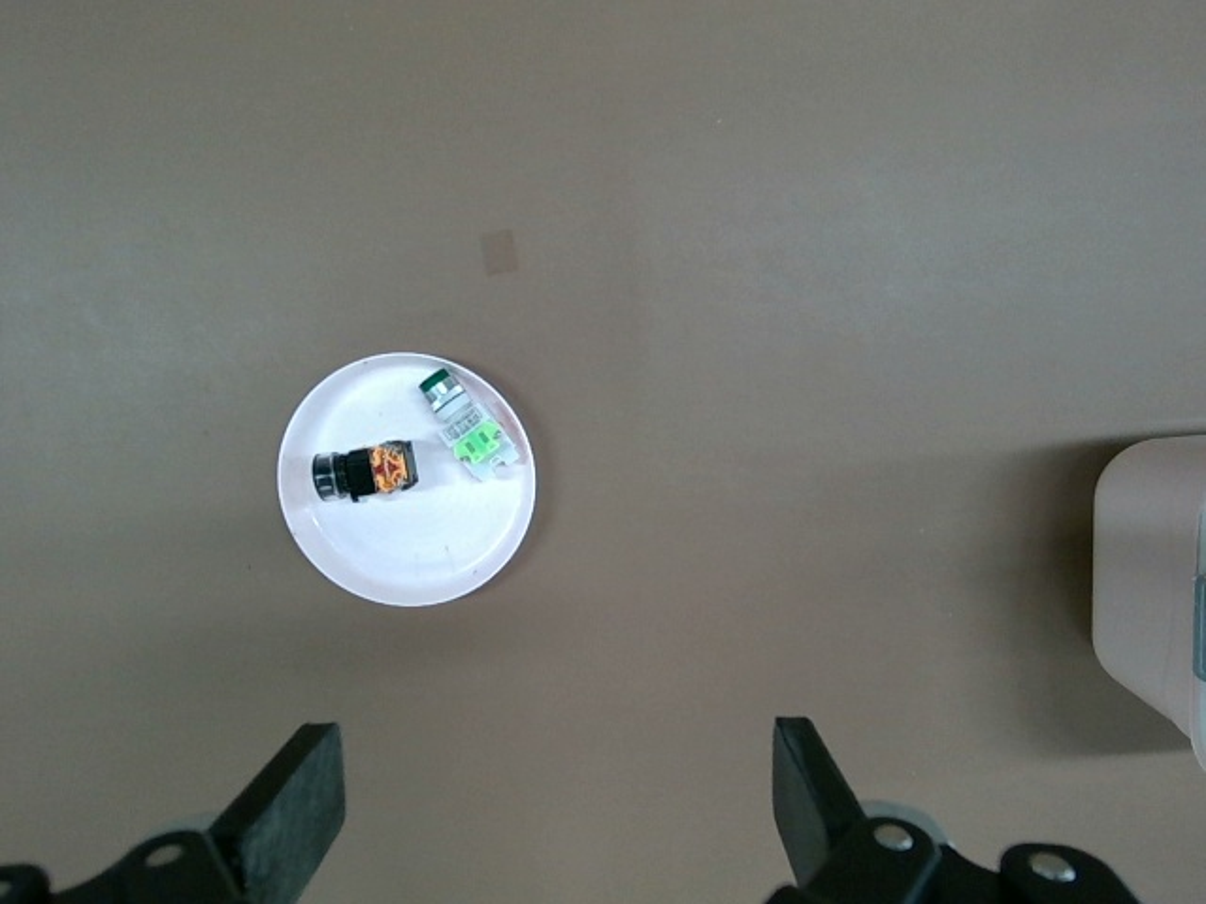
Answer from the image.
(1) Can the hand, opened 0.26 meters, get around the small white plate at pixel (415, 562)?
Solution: yes
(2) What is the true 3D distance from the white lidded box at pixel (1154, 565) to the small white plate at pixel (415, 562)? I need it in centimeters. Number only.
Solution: 51.0
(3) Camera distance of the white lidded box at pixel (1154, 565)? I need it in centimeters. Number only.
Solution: 47.7
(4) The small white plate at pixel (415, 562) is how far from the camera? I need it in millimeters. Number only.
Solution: 549
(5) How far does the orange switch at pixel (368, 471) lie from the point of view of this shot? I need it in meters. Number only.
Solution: 0.511
